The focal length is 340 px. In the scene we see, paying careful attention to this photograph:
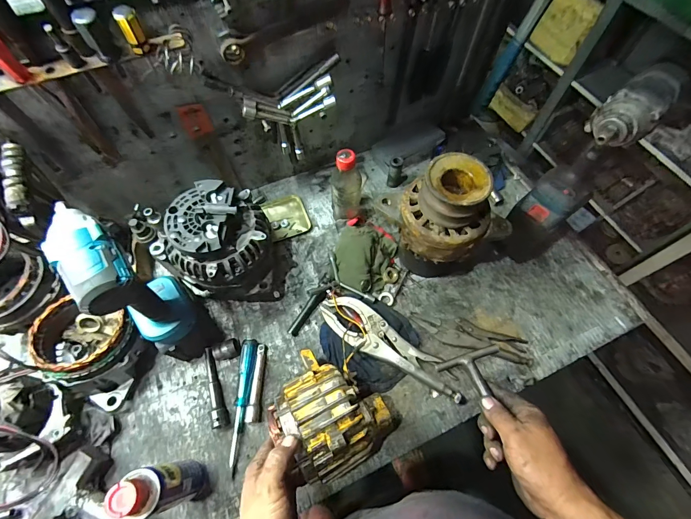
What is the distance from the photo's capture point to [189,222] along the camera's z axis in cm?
49.3

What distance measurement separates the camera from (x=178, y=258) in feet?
1.66

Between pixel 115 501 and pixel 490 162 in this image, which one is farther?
pixel 490 162

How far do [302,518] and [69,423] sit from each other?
0.96 meters

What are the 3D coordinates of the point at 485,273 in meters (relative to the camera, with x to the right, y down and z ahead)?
(0.274, 0.027, 0.660)

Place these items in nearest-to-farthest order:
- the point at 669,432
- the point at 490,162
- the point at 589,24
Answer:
the point at 490,162 < the point at 589,24 < the point at 669,432

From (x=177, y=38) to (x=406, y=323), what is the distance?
53.2cm

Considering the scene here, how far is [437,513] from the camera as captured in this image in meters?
0.33

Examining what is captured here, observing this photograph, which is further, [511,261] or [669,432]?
[669,432]

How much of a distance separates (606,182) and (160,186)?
1.58 metres

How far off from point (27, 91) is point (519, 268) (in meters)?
0.81

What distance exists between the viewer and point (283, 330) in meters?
0.61

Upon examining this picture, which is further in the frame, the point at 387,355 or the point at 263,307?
the point at 263,307

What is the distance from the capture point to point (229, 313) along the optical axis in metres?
0.62

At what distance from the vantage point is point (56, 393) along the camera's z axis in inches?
19.70

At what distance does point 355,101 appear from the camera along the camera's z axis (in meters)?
0.66

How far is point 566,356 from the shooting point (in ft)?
1.94

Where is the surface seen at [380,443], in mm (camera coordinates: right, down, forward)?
(53, 283, 520)

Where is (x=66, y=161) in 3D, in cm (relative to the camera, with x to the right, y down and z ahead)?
(-41.9, -14.7, 50.7)

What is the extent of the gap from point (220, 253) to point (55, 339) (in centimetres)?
30.8

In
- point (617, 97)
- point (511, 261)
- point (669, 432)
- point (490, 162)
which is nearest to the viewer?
point (617, 97)

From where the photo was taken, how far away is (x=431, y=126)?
75.1cm

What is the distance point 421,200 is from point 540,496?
380 millimetres
